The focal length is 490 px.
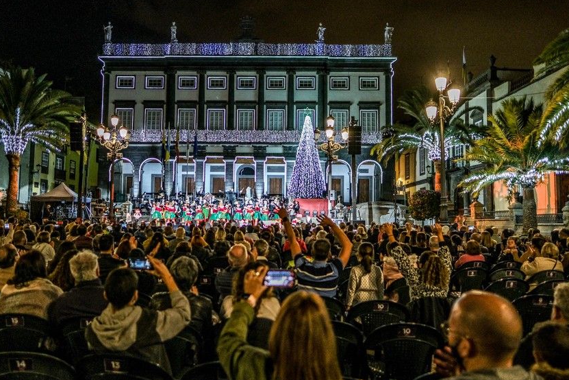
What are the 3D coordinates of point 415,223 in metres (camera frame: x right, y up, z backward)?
(8.30, -2.10, -31.25)

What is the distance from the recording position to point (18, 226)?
41.3 feet

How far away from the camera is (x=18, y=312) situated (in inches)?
192

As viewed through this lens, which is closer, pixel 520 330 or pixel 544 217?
pixel 520 330

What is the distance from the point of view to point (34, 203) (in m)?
29.1

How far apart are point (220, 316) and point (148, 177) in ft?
148

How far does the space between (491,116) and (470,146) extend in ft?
33.3

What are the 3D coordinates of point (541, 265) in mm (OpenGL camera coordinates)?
(4318, -1273, -8367)

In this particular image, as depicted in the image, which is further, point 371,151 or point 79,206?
point 371,151

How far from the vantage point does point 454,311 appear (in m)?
2.32

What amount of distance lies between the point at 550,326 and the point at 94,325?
125 inches

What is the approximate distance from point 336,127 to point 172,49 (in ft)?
57.1

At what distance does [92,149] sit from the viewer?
175 ft

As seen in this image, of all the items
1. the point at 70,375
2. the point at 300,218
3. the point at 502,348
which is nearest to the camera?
the point at 502,348

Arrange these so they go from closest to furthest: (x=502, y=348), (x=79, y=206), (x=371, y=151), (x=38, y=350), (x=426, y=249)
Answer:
(x=502, y=348)
(x=38, y=350)
(x=426, y=249)
(x=79, y=206)
(x=371, y=151)

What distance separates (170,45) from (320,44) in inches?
566

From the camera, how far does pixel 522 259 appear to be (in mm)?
9837

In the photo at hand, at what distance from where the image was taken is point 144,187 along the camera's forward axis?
158 ft

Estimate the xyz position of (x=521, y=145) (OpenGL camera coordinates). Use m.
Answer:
(10.50, 1.99, -22.03)

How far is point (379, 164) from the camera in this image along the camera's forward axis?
46.4 metres

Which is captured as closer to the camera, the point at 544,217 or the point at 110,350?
the point at 110,350

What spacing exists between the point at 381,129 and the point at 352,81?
564 centimetres

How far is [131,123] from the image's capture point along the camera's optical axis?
46.9 metres
